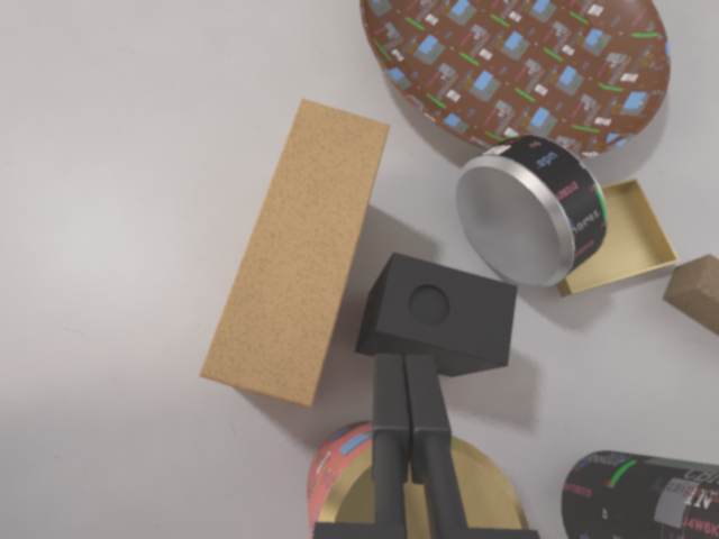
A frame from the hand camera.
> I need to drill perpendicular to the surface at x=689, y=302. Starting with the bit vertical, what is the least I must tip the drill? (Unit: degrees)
90
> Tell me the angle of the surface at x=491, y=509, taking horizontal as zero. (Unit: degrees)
0
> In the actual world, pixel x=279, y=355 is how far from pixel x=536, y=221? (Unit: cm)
14.5
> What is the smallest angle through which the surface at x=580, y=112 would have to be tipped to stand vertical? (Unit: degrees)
89
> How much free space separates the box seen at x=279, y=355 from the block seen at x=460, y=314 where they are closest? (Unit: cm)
1.7
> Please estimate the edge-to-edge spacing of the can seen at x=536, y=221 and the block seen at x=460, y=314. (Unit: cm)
3.6
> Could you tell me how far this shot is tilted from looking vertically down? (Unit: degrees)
19
